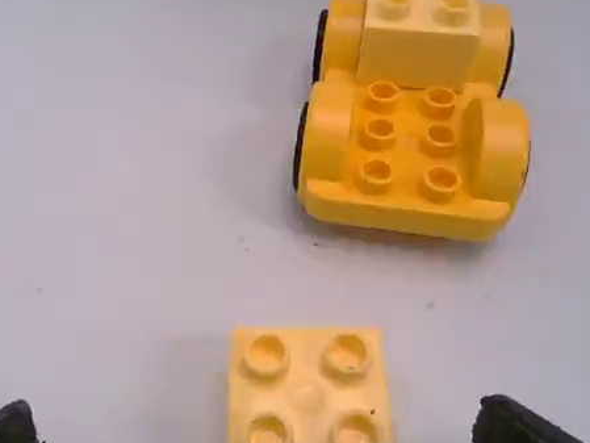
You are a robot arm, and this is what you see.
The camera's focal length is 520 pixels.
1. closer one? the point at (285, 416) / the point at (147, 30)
the point at (285, 416)
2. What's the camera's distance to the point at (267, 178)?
16.2 centimetres
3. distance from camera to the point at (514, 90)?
19.1 centimetres
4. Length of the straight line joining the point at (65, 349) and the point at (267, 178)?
7.7 centimetres
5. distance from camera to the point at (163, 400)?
11.7 centimetres
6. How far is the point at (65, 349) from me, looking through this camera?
12.4 centimetres
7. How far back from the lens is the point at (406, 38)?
14.6 centimetres
